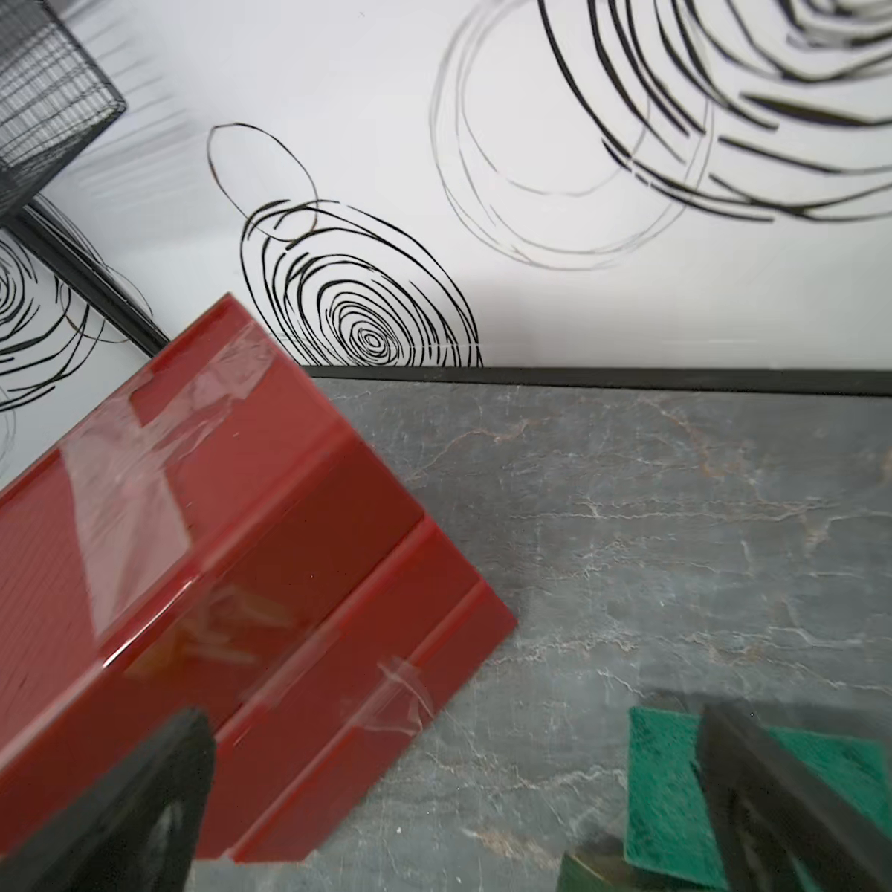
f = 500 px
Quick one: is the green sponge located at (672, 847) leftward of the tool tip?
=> no
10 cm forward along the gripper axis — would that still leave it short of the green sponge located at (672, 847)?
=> no
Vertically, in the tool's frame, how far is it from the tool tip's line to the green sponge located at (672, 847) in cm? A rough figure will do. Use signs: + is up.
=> -19
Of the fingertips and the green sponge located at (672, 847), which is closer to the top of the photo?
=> the fingertips
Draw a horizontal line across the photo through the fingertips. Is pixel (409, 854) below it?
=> yes
